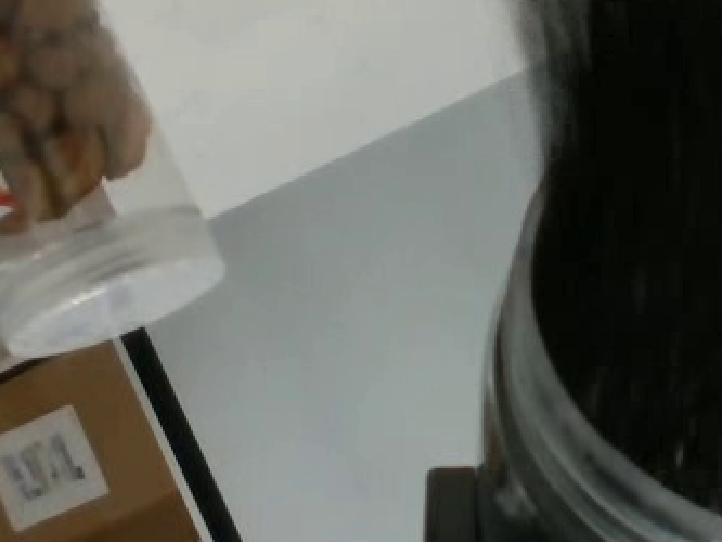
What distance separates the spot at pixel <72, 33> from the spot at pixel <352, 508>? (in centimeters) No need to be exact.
78cm
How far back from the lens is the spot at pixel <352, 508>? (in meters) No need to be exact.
1.10m
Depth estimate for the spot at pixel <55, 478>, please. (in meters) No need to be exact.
1.35m
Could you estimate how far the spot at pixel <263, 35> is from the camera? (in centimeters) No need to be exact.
56cm
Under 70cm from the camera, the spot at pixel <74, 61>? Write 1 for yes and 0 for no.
1
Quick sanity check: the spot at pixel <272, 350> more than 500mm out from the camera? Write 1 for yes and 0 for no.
1
